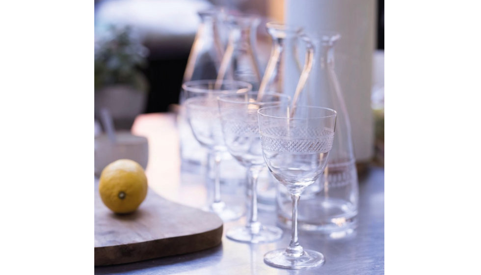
Before I go further, how long is the wine glass foot at pixel (294,261), in cm? Return JSON.
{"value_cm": 6.4}

Would a 3.8 cm slot accommodate the glass carafe at pixel (341,164) widthwise? Return JSON.
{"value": false}

Measure the width of the lemon at pixel (122,186) from the image. Use cm. Return JSON.
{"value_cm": 6.3}

Quick question, how long is the glass carafe at pixel (341,164), in cm? Return JSON.
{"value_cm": 23.7}

